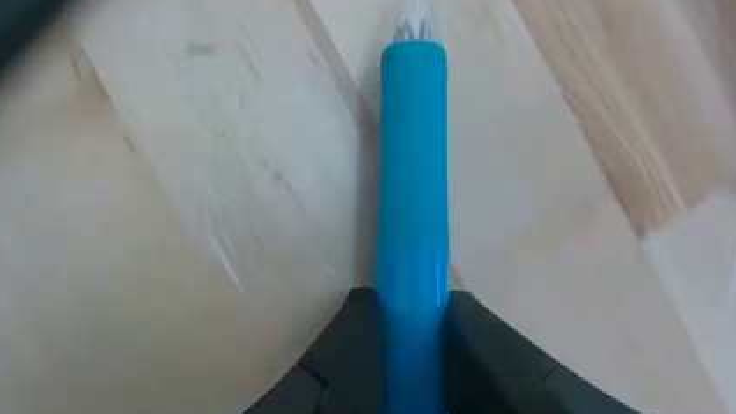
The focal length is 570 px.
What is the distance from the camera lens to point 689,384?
4.68 inches

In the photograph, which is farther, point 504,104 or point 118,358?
point 504,104

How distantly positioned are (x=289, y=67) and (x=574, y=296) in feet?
0.226

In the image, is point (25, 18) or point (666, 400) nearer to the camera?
point (25, 18)

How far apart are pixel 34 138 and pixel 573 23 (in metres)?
0.101

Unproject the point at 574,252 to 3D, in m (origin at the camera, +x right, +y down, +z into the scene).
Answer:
(0.040, 0.009, 0.113)

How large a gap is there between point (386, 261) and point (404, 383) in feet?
0.065

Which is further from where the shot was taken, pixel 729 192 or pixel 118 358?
pixel 729 192

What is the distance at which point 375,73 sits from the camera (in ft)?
0.338

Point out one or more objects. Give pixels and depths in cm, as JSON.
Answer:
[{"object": "blue pen", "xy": [414, 198], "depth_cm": 9.6}]

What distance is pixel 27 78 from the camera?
85 millimetres

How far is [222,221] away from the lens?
3.63 inches

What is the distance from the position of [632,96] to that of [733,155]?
0.029 meters

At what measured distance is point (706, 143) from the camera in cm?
12.6

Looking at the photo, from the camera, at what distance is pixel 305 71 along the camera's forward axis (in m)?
0.099

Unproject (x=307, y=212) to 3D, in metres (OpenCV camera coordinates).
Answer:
(-0.010, 0.001, 0.097)

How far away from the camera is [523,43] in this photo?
0.371 feet

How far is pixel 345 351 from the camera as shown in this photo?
79 millimetres
